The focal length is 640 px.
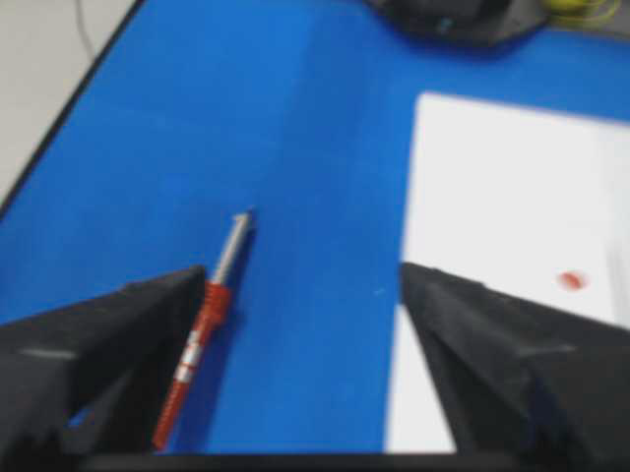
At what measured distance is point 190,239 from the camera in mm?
450

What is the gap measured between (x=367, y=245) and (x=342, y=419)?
0.131 metres

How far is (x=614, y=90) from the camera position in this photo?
1.868 ft

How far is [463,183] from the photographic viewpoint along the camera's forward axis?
0.488m

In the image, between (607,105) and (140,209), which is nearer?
(140,209)

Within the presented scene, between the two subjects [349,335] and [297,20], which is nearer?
[349,335]

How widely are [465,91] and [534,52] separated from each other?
9.7cm

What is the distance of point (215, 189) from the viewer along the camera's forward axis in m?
0.480

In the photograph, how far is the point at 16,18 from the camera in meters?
0.612

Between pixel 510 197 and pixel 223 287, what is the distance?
0.749 feet

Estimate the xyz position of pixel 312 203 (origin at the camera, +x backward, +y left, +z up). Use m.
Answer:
(-0.474, -0.001, 0.031)

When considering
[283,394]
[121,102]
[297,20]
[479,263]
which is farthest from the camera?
[297,20]

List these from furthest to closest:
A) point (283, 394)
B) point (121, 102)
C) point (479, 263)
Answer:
point (121, 102) → point (479, 263) → point (283, 394)

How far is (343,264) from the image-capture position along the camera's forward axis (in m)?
0.441

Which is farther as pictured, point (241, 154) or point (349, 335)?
point (241, 154)

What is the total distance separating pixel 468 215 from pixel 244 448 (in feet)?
0.758

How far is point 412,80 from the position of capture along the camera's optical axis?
0.570 meters

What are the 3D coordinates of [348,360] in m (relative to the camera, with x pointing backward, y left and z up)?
(-0.395, -0.023, -0.071)

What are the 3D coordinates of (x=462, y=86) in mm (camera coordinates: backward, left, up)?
(-566, -134, 141)

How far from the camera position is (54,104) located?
533 mm

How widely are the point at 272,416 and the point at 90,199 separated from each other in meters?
0.217

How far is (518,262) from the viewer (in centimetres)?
44.3

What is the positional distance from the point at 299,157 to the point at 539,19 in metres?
0.292
